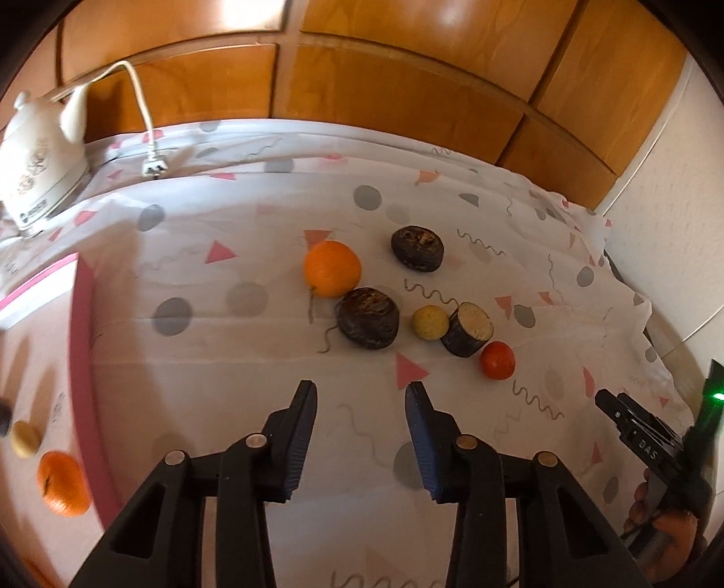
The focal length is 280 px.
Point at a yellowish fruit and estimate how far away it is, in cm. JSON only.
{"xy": [431, 321], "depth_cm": 18.9}
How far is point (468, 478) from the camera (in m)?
0.060
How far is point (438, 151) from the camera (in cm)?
35.8
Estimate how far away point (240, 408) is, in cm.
14.1
